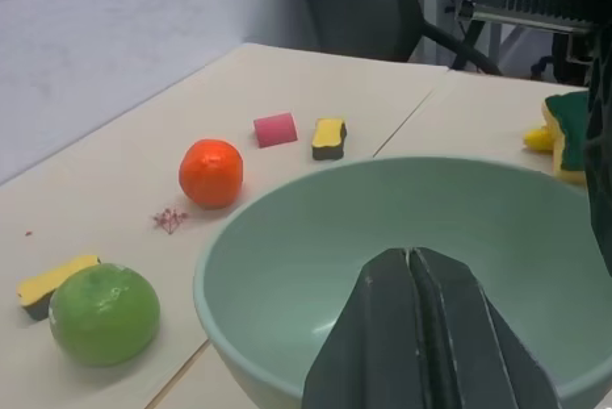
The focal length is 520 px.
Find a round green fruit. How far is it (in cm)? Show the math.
Position in the image: (104, 312)
Endpoints: (68, 279), (140, 351)
Apparent size = √((140 − 68)² + (351 − 279)²) = 102 px
Physical size ≈ 6.9 cm
Distance from the camera = focal length × physical size ÷ apparent size = 520 × 6.9 ÷ 102 = 35.2 cm
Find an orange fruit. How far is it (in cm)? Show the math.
Position in the image: (212, 172)
Endpoints: (211, 140), (211, 209)
Apparent size = 209 − 140 = 69 px
Physical size ≈ 6.8 cm
Distance from the camera = focal length × physical size ÷ apparent size = 520 × 6.8 ÷ 69 = 51.2 cm
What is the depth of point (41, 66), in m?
0.609
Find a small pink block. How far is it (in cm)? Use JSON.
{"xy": [273, 128], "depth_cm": 63.4}
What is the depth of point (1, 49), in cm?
56.5
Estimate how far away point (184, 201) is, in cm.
54.5
